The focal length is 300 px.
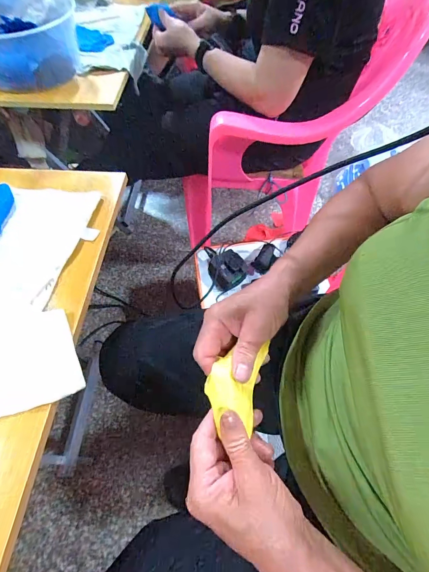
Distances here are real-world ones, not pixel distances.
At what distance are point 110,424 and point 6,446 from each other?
0.499 m

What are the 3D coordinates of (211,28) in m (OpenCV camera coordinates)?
(-0.006, -0.629, 0.703)

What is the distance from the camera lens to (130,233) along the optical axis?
107.8 cm

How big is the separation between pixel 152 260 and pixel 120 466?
23.13 inches

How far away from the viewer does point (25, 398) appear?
0.331 m

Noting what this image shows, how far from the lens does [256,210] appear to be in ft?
3.788

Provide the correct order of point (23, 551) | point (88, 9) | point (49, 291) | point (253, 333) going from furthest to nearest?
point (88, 9)
point (23, 551)
point (49, 291)
point (253, 333)

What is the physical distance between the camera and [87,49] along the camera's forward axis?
2.095ft

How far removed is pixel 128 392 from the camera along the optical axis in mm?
819

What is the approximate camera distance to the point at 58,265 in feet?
1.346

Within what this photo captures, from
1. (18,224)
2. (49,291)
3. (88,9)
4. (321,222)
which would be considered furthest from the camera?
(88,9)

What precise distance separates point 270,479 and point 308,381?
0.122m

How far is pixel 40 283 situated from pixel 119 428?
0.518 metres

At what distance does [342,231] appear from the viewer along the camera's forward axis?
1.106ft

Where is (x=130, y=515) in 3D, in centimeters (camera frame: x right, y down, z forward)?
(-18.0, 49.2, 68.7)

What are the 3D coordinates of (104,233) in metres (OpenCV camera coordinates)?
(-0.161, -0.080, 0.449)

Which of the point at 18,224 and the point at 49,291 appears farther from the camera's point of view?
the point at 18,224

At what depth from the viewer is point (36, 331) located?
0.363 meters

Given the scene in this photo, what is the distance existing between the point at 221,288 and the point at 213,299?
3.6cm

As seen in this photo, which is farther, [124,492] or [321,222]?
[124,492]

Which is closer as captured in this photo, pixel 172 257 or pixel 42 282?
pixel 42 282

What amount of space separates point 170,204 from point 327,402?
3.277 ft

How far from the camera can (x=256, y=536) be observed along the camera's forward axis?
0.211 meters
